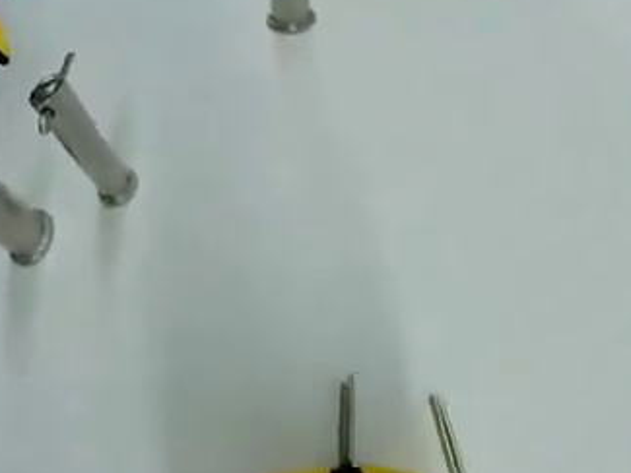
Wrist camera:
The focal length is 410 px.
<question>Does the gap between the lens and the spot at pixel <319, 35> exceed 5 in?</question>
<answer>yes</answer>
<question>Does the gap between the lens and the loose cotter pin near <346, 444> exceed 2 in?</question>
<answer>yes</answer>
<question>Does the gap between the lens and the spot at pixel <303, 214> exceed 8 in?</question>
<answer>no</answer>
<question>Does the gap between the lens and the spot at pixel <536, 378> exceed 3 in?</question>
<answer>yes</answer>
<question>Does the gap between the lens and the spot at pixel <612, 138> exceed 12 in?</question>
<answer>no</answer>
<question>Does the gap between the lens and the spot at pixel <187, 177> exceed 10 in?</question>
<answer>no</answer>
